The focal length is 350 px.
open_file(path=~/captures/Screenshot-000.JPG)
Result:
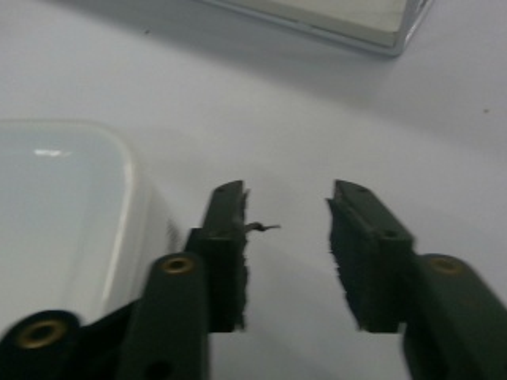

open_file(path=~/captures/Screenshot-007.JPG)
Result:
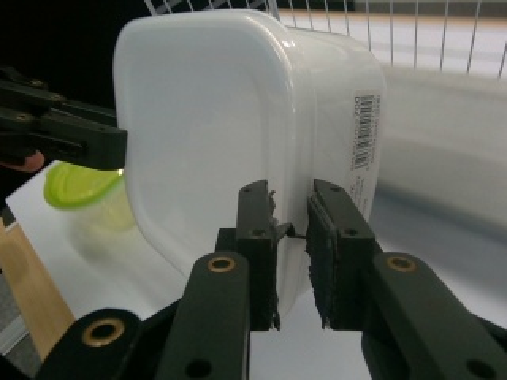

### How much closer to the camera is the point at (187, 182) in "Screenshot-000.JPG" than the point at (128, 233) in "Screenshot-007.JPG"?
17.2 cm

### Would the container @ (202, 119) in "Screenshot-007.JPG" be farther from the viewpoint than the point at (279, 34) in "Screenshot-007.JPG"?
Yes

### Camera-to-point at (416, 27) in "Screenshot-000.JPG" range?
19.8 cm

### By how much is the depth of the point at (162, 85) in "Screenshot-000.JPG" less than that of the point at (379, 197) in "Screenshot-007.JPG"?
6.8 cm

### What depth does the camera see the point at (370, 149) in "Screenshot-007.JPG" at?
16.0 cm

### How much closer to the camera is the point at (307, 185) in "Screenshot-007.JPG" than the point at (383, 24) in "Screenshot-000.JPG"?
6.7 cm

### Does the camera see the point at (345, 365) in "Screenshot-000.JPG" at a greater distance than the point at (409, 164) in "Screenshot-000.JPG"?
No

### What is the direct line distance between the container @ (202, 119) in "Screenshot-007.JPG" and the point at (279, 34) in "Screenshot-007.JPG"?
6.7 cm

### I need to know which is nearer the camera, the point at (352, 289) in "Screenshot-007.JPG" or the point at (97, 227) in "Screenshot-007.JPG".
The point at (352, 289) in "Screenshot-007.JPG"

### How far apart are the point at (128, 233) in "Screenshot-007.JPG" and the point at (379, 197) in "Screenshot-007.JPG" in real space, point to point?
24.2 cm

